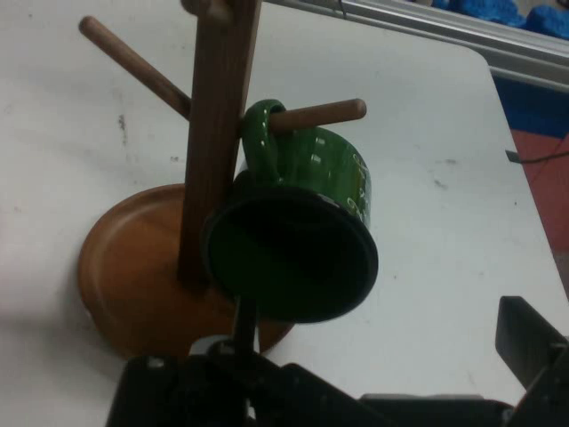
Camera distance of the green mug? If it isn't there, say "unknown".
32.5 centimetres
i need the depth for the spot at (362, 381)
34.7 centimetres
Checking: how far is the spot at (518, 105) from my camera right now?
95.9 centimetres
